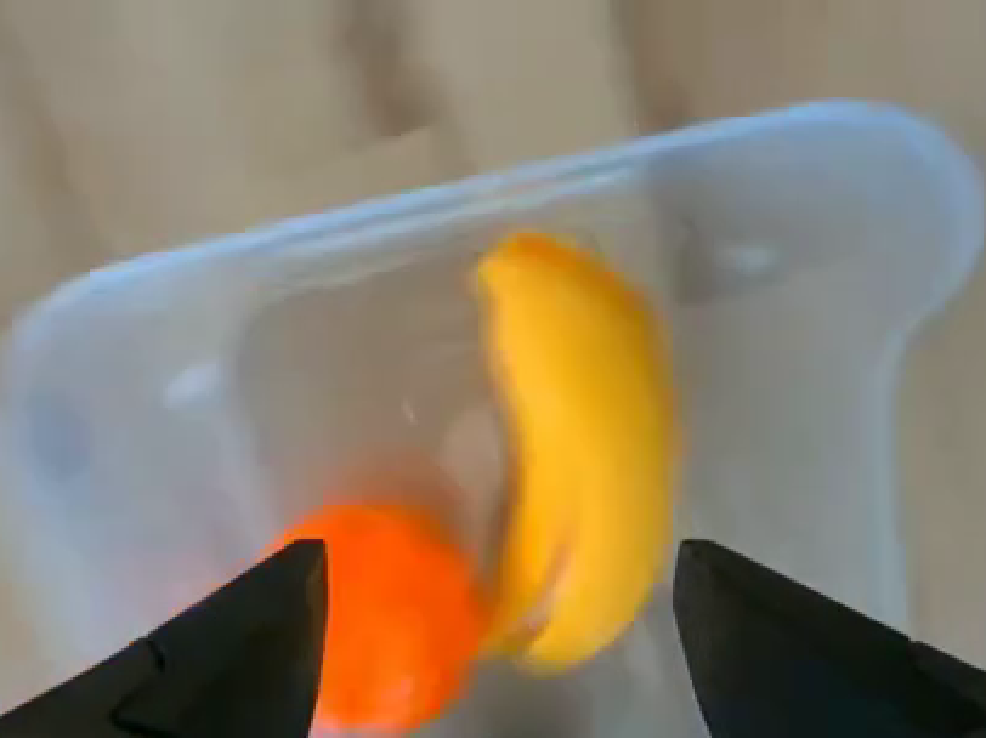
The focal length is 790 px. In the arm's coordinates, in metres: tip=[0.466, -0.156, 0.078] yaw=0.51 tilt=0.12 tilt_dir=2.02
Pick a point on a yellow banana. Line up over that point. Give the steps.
Yellow banana: at (581, 438)
Going straight down, the gripper lands at: (487, 447)
Error right in the image ≈ 0.016 m
Error up in the image ≈ 0.012 m
Image right, in the arm's axes = (cos(yaw), sin(yaw)) = (cos(0.51), sin(0.51)) = (0.873, 0.488)
Image up, in the arm's axes = (-sin(yaw), cos(yaw)) = (-0.488, 0.873)
Move = error right × image right + error up × image up = 0.016 × (0.873, 0.488) + 0.012 × (-0.488, 0.873) = (0.008, 0.018) m
New position = tip + move = (0.466, -0.156) + (0.008, 0.018) = (0.474, -0.138) m
Length of the move = √(0.008² + 0.018²) = 0.01970 m
Lined up already (within 0.02 m)? 0.01970 < 0.02, so yes
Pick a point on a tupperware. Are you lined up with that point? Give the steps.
Tupperware: at (100, 365)
Going straight down, the gripper lands at: (487, 447)
Error right in the image ≈ -0.089 m
Error up in the image ≈ 0.021 m
Image right, in the arm's axes = (cos(yaw), sin(yaw)) = (cos(0.51), sin(0.51)) = (0.873, 0.488)
Image up, in the arm's axes = (-sin(yaw), cos(yaw)) = (-0.488, 0.873)
Move = error right × image right + error up × image up = -0.089 × (0.873, 0.488) + 0.021 × (-0.488, 0.873) = (-0.088, -0.025) m
New position = tip + move = (0.466, -0.156) + (-0.088, -0.025) = (0.378, -0.181) m
Length of the move = √((-0.088)² + (-0.025)²) = 0.091 m
Lined up (within 0.02 m)? 0.091 ≥ 0.02, so no
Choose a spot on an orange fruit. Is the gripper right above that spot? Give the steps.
Orange fruit: at (380, 615)
Going straight down, the gripper lands at: (487, 447)
Error right in the image ≈ -0.023 m
Error up in the image ≈ -0.024 m
Image right, in the arm's axes = (cos(yaw), sin(yaw)) = (cos(0.51), sin(0.51)) = (0.873, 0.488)
Image up, in the arm's axes = (-sin(yaw), cos(yaw)) = (-0.488, 0.873)
Move = error right × image right + error up × image up = -0.023 × (0.873, 0.488) + (-0.024) × (-0.488, 0.873) = (-0.008, -0.032) m
New position = tip + move = (0.466, -0.156) + (-0.008, -0.032) = (0.458, -0.188) m
Length of the move = √((-0.008)² + (-0.032)²) = 0.033 m
Lined up (within 0.02 m)? 0.033 ≥ 0.02, so no
